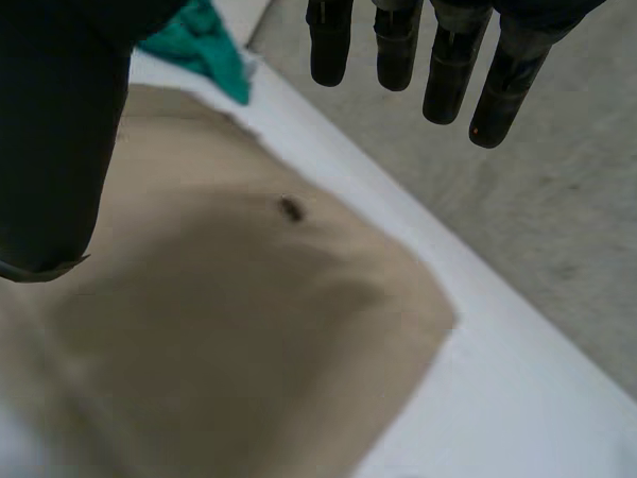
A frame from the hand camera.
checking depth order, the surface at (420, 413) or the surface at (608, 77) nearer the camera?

Depth-wise, of the surface at (420, 413) and the surface at (608, 77), the nearer is the surface at (420, 413).

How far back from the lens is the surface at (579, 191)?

The surface at (579, 191) has a depth from the camera of 60.3 cm.

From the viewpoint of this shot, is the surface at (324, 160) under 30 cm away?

nope

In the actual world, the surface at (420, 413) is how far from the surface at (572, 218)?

The surface at (420, 413) and the surface at (572, 218) are 48.9 cm apart.

